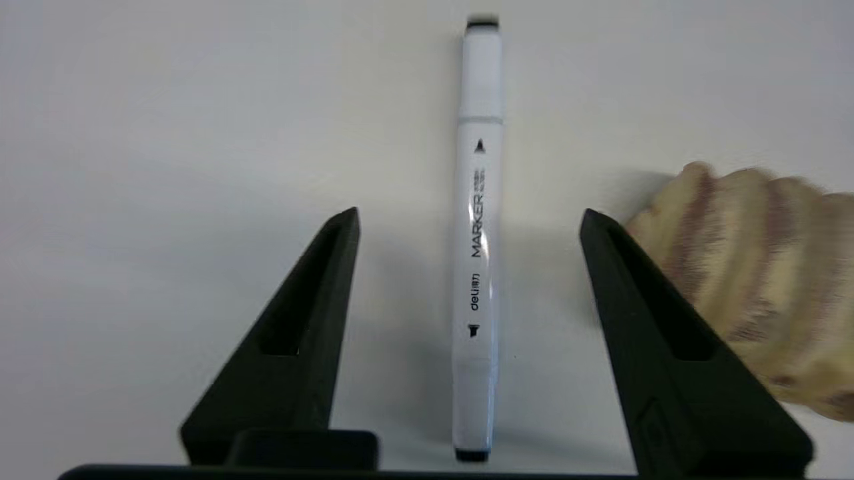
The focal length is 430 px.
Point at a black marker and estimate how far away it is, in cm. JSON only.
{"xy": [477, 241], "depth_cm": 15.1}
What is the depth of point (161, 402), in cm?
16.0
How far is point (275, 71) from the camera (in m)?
0.176
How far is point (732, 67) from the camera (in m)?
0.162
